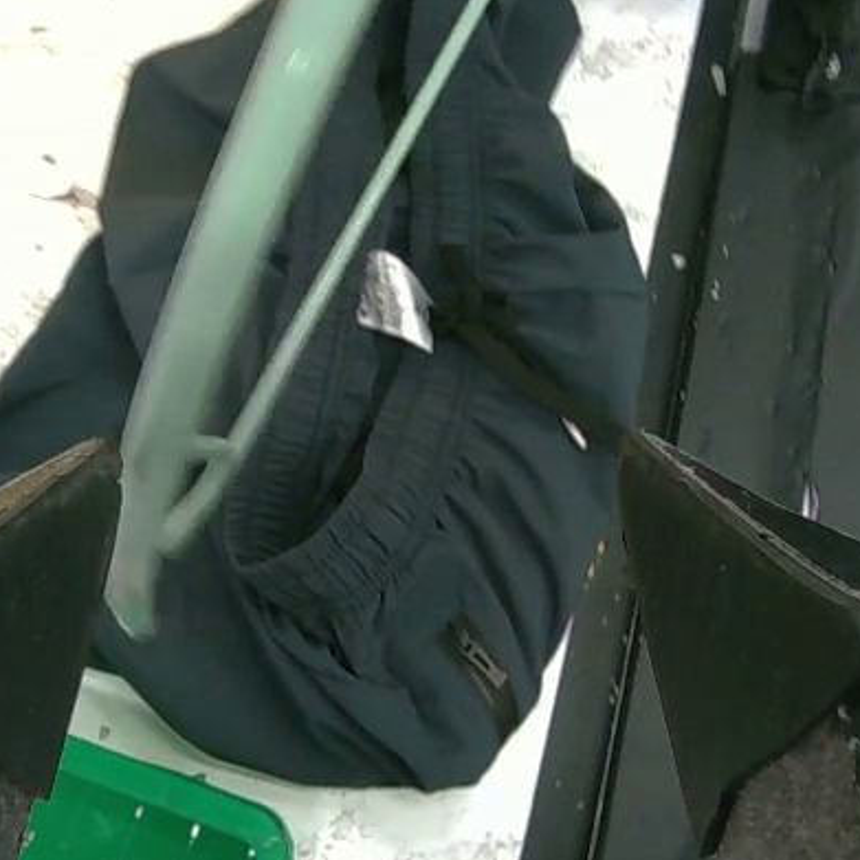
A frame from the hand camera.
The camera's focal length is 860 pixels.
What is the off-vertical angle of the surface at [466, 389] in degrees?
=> 87
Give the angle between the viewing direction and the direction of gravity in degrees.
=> 17
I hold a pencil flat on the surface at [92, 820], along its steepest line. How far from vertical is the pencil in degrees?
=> 81
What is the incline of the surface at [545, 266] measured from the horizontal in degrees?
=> 26
